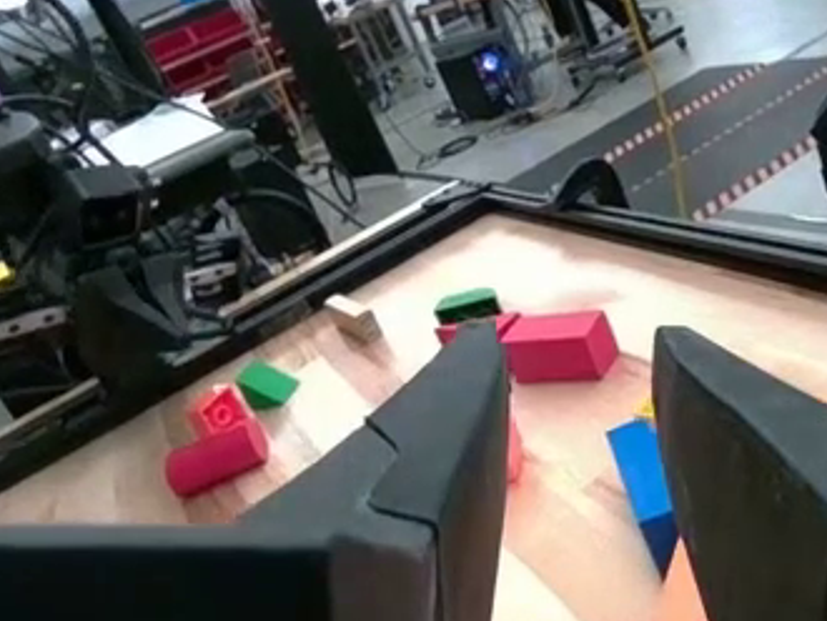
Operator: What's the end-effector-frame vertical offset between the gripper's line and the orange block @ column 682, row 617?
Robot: 15.9 centimeters down
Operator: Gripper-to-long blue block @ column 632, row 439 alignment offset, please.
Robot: 4.3 centimeters to the right / 16.0 centimeters down
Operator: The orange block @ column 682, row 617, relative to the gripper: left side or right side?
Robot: right
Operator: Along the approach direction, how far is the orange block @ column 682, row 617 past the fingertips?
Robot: 10.5 centimeters
